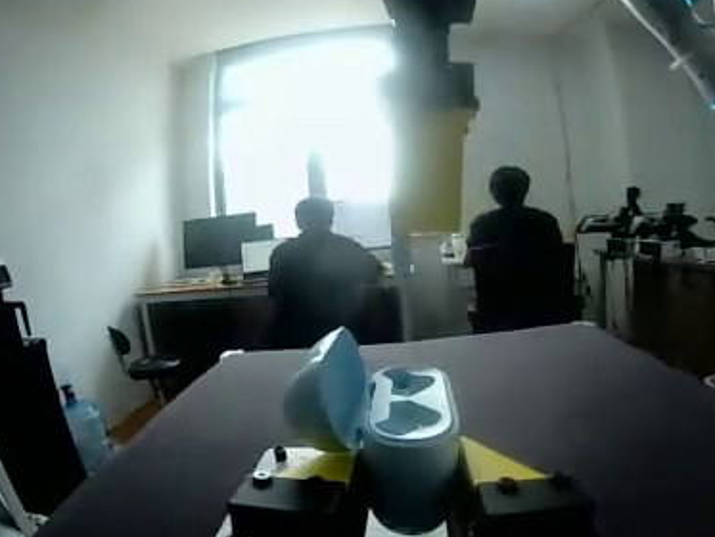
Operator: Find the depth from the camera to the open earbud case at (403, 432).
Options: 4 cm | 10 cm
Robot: 10 cm
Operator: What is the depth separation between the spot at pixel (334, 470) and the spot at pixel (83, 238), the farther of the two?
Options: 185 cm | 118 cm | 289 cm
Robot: 185 cm
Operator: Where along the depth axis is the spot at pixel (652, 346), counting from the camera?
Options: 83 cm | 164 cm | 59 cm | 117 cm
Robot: 164 cm
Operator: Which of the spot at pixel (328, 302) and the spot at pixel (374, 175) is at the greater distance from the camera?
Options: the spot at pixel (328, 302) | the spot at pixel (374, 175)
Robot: the spot at pixel (374, 175)
